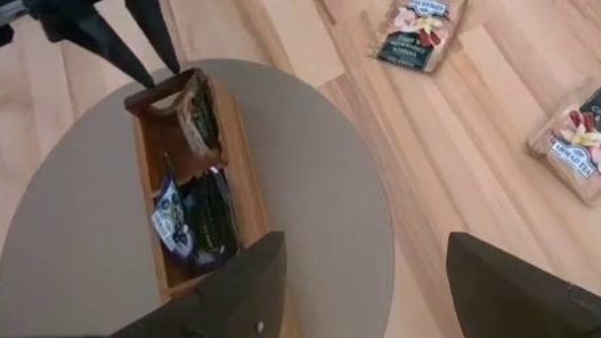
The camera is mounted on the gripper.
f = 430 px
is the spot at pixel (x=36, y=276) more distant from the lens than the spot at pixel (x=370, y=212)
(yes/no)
Yes.
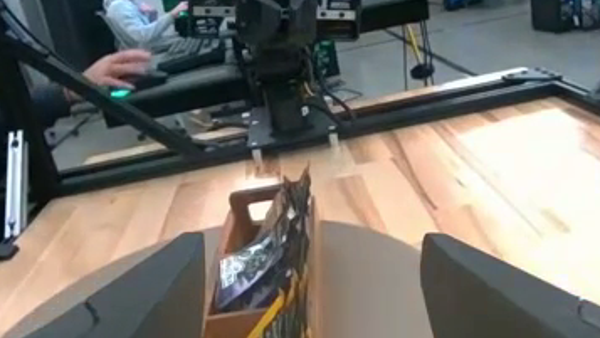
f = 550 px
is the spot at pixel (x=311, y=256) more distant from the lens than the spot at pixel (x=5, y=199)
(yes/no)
No.
